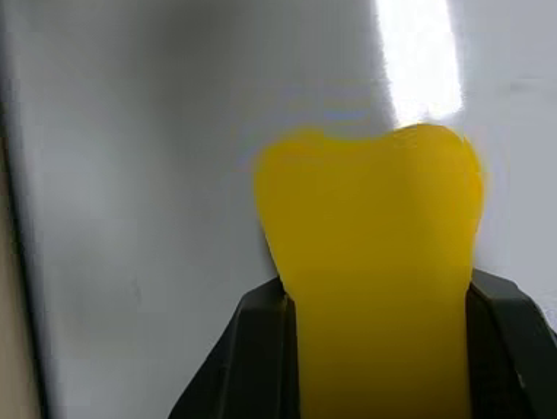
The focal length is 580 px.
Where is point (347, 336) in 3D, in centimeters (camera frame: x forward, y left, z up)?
(8.2, -1.0, -1.8)

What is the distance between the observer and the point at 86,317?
0.110 metres

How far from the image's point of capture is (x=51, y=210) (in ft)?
0.366

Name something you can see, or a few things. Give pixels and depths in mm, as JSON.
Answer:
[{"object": "yellow eraser", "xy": [371, 332], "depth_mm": 81}]

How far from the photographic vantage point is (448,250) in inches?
3.31

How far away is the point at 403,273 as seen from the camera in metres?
0.082

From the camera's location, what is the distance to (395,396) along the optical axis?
79mm

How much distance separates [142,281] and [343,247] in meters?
0.044

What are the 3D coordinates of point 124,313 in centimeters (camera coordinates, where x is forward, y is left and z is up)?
(10.9, 2.9, -1.9)

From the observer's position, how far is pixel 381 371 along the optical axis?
0.263 feet

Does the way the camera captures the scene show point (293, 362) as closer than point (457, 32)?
Yes

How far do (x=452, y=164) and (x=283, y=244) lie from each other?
30mm

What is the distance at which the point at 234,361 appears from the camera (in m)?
0.072

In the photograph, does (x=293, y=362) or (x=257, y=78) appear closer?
(x=293, y=362)

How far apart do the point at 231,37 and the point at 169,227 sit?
0.123ft

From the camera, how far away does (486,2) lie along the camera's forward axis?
0.106 meters
